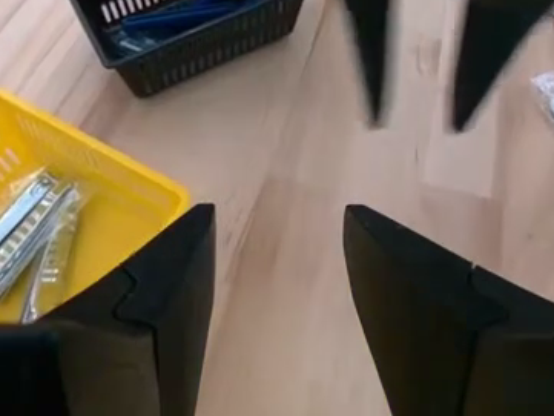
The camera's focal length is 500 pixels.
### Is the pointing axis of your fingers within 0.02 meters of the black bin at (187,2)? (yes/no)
no

